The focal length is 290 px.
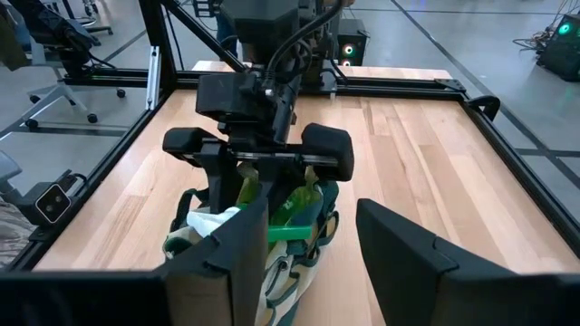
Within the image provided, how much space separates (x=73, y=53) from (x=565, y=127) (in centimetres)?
299.3

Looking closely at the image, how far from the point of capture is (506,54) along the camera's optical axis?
3.260 meters

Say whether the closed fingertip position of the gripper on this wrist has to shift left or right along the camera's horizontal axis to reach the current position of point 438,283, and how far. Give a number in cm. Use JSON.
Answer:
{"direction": "right", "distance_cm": 1.9}

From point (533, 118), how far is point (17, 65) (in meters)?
3.531

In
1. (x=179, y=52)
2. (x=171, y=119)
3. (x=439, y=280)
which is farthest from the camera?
(x=179, y=52)

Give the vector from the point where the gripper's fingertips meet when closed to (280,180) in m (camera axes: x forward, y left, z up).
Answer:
(0.150, 0.019, 0.003)

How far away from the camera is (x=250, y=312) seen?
8.0cm

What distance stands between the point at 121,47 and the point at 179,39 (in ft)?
8.761

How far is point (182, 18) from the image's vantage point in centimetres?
63.6

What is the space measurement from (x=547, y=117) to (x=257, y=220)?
304.2cm

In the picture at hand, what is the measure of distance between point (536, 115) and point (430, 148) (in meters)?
2.467

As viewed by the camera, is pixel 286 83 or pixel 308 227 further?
pixel 286 83

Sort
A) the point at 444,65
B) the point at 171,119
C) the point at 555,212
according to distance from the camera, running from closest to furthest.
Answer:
the point at 555,212 → the point at 171,119 → the point at 444,65

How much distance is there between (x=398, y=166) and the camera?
0.527m

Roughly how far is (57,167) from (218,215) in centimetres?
191.3

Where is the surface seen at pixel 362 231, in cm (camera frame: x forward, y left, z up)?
(9.9, -2.4, -2.3)

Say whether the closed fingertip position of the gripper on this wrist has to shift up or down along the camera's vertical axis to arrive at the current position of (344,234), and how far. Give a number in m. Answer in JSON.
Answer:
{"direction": "down", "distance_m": 0.082}

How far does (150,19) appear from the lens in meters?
0.638

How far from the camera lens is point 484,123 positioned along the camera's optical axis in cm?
61.3

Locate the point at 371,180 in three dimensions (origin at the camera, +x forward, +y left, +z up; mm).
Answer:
(497, -137, -29)

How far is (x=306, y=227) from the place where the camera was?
9.78 inches

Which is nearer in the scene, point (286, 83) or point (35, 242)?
point (286, 83)

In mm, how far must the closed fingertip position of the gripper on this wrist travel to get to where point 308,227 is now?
145

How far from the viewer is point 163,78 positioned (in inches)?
27.85

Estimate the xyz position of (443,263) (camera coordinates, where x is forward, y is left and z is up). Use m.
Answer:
(0.061, -0.032, -0.021)

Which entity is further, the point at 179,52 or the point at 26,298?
the point at 179,52

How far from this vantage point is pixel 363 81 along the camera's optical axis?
2.436 ft
